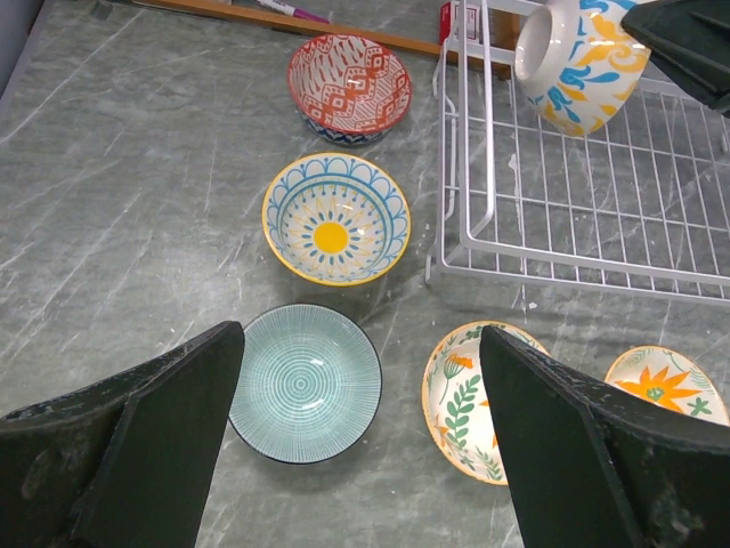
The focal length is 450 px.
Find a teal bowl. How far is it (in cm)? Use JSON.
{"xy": [310, 381], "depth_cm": 35.9}
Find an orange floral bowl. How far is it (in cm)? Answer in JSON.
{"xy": [655, 373], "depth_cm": 40.3}
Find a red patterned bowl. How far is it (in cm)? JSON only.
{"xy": [348, 82], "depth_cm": 46.2}
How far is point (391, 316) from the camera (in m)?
0.407
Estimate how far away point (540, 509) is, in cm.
9.7
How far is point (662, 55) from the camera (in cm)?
29.0
